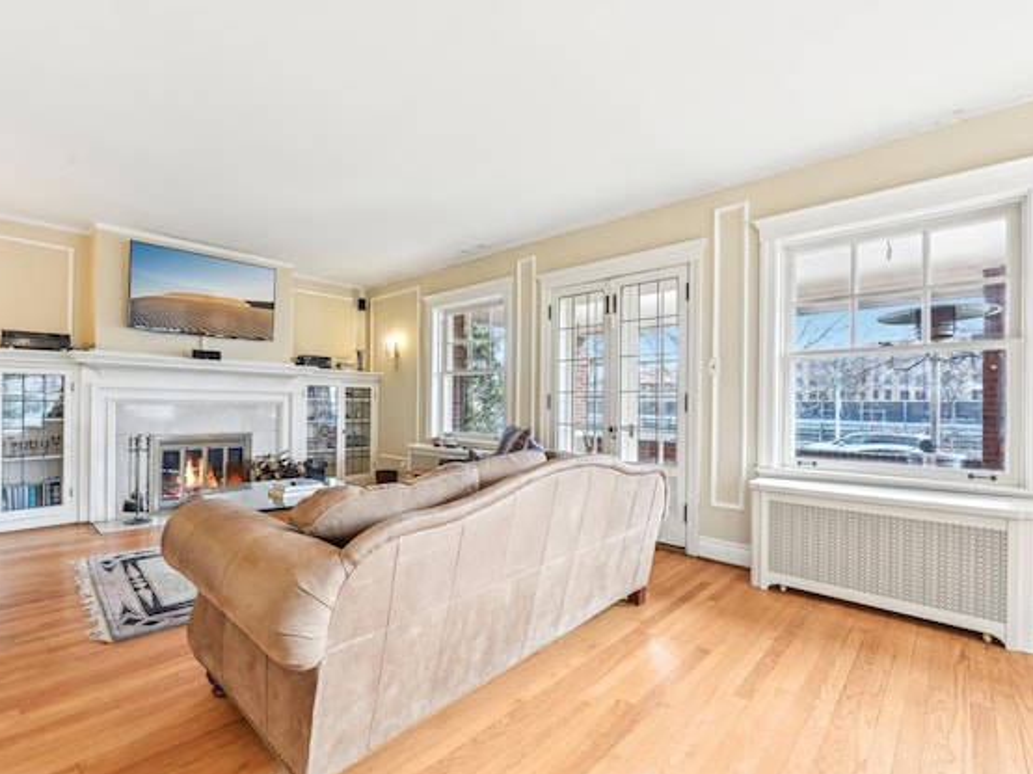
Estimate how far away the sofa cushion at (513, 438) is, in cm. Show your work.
Edge pixels: (491, 454), (530, 429)
Physical size ≈ 37.5 cm
Apparent size = √((530 - 491)² + (454 - 429)²) = 46 px
Focal length ≈ 520 px
Distance = focal length · physical size / apparent size = 520 · 37.5 / 46 = 423.9 cm
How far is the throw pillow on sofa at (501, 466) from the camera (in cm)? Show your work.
Edge pixels: (478, 474), (546, 453)
Physical size ≈ 26.2 cm
Apparent size = √((546 - 478)² + (474 - 453)²) = 71 px
Distance = focal length · physical size / apparent size = 520 · 26.2 / 71 = 191.9 cm
